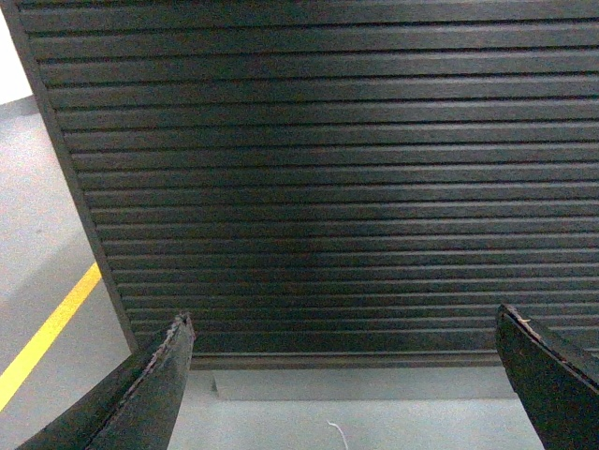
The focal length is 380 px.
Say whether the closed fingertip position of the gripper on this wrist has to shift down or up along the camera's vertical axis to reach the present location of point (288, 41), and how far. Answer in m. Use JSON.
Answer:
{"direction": "up", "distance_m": 0.207}

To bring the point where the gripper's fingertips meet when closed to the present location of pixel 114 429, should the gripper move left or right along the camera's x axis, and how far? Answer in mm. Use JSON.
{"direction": "left", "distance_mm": 42}

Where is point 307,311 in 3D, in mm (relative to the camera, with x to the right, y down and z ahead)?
(0, 113, 541)

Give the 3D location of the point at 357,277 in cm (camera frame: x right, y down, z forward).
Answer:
(6.6, 6.0, 50.7)

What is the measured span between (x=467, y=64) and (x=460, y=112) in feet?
0.156

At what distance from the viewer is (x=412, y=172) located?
0.429 meters

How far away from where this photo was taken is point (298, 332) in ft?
1.863

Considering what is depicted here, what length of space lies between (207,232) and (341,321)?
0.230m

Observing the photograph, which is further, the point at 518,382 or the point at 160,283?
the point at 160,283

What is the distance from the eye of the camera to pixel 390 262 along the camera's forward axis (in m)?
0.493

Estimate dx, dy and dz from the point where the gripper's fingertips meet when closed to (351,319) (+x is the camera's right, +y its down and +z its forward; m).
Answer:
(0.055, 0.103, 0.449)

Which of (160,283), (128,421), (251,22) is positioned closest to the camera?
(128,421)

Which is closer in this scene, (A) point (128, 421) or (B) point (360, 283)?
(A) point (128, 421)

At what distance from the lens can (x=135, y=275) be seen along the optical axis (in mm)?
524

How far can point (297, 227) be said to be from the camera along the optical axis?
1.537ft

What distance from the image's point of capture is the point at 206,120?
405 mm

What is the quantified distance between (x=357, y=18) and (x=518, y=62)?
0.544 ft

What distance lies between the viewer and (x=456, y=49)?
0.367m

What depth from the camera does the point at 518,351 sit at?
0.088 metres

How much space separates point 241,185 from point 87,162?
0.180 meters

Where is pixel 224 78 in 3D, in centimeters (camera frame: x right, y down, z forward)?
(-8.5, -15.7, 38.3)

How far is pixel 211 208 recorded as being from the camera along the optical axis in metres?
0.462

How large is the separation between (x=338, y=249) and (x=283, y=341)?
19.1cm

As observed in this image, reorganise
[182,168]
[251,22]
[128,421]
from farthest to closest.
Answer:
[182,168] → [251,22] → [128,421]

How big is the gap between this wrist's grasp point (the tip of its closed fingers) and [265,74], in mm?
337

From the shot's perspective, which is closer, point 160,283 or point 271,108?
point 271,108

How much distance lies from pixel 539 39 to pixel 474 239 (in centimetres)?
22.7
